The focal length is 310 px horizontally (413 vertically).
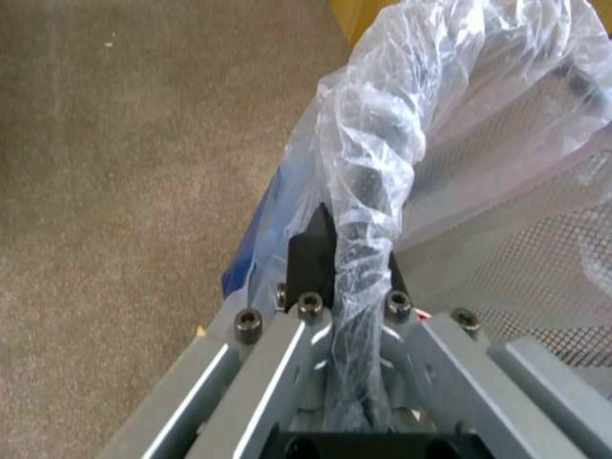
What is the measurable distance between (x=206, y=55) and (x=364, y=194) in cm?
59.0

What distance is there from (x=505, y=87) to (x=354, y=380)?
129 millimetres

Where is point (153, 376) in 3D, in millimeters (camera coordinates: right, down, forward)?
(-187, 133, 380)

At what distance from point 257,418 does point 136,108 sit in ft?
1.852

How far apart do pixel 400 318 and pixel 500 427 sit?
0.039 meters

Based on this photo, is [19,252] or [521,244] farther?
[19,252]

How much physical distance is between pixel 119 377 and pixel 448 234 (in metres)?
0.382

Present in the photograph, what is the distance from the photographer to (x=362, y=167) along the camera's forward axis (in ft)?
0.390

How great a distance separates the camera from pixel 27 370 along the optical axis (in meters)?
0.353

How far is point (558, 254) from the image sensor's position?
7.59 inches

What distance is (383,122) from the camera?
0.388 feet

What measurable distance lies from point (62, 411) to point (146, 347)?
0.096m

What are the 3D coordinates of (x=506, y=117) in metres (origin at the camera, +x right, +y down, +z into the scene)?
(0.105, -0.045, 0.161)

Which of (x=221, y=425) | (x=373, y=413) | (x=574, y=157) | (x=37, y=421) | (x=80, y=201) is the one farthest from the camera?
(x=80, y=201)

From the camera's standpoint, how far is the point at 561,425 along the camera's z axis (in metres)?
0.070

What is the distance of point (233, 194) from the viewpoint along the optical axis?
503 millimetres

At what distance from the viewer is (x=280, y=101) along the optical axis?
606 millimetres

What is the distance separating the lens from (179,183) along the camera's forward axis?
19.20 inches

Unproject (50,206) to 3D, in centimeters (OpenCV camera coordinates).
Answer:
(-35.6, -2.8, 42.8)

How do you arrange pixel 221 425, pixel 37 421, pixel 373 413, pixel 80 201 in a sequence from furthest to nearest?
pixel 80 201 → pixel 37 421 → pixel 373 413 → pixel 221 425

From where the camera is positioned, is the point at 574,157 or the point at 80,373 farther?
the point at 80,373

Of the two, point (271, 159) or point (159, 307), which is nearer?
point (159, 307)

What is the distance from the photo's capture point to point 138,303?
0.407 m
